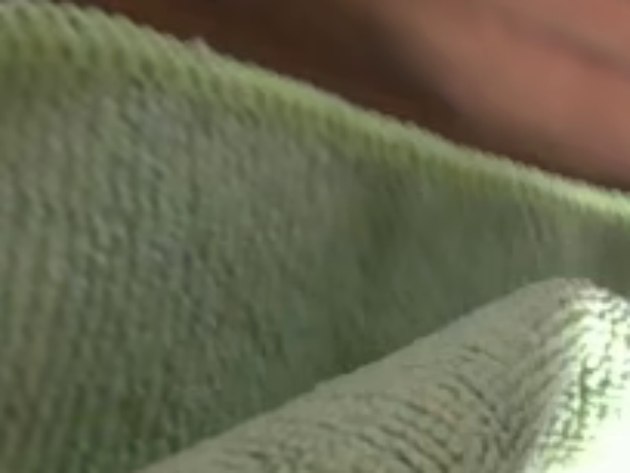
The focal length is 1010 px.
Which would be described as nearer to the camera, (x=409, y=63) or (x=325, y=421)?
(x=325, y=421)

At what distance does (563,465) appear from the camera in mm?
124

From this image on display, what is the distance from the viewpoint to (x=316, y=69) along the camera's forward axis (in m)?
0.114

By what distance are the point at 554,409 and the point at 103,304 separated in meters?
0.052

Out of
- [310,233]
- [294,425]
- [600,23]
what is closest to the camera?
[294,425]

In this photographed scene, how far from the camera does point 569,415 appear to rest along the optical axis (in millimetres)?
120

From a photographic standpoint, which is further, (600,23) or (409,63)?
(600,23)

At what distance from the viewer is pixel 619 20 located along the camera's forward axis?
14.9cm

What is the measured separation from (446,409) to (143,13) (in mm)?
48

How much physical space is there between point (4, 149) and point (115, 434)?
30 mm

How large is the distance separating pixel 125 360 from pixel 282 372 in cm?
2.0

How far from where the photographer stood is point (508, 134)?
0.445 feet

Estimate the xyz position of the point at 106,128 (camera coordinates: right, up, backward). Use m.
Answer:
(-0.020, 0.010, -0.097)

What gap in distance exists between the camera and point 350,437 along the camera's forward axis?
0.083 metres

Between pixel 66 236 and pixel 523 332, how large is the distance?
0.050 meters

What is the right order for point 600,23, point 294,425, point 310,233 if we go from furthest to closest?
point 600,23
point 310,233
point 294,425

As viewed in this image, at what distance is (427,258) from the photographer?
127mm

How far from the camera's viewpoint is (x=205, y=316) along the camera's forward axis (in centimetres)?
10.7

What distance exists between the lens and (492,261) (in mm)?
135

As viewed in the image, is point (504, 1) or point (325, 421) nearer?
point (325, 421)

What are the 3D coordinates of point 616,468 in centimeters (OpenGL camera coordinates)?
(3.9, -3.0, -13.0)

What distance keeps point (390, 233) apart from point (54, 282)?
4.3 centimetres

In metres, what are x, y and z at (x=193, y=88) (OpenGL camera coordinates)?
(-0.012, 0.015, -0.103)
